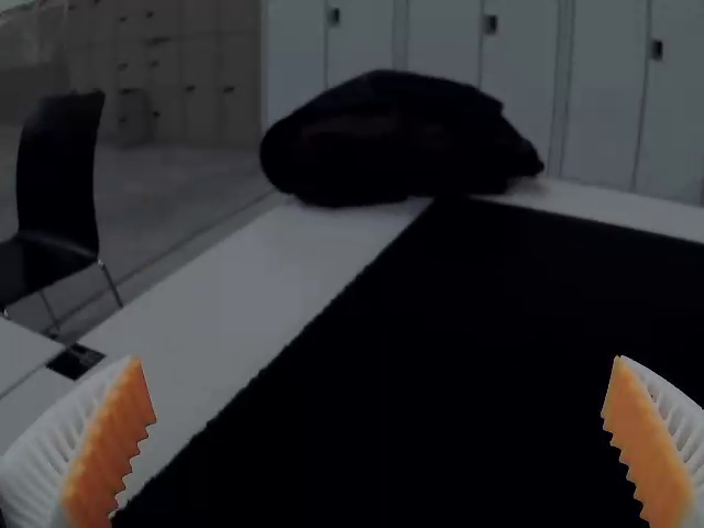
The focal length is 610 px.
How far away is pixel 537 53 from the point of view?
3127mm

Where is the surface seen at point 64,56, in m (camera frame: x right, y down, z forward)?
(-2.792, -1.905, 4.245)

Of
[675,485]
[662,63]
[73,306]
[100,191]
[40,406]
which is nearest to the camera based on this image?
[675,485]

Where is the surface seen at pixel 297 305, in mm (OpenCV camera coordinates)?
(-87, 30, 604)

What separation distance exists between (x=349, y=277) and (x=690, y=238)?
0.557m

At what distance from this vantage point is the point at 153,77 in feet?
13.211

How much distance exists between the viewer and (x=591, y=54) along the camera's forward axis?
3.014 m

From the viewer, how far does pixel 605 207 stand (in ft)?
3.137

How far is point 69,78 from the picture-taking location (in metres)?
4.326

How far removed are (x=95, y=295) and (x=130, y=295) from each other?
0.508ft

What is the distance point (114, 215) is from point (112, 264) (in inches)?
26.37

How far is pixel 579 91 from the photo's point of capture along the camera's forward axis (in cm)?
314.2

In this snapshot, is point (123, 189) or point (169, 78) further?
point (169, 78)

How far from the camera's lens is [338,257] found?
711 mm

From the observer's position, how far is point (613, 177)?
329.4 centimetres

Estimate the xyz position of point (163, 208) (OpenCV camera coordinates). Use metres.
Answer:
(-1.160, -0.349, 2.991)

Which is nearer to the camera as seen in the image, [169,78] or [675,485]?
[675,485]

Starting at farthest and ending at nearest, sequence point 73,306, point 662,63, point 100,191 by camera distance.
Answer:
point 100,191 → point 662,63 → point 73,306

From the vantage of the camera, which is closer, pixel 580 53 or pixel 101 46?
pixel 580 53

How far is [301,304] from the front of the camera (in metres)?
0.605

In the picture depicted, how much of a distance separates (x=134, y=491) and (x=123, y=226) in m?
2.690

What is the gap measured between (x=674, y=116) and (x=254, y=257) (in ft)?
9.989

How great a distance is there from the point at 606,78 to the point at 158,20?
3.102 meters
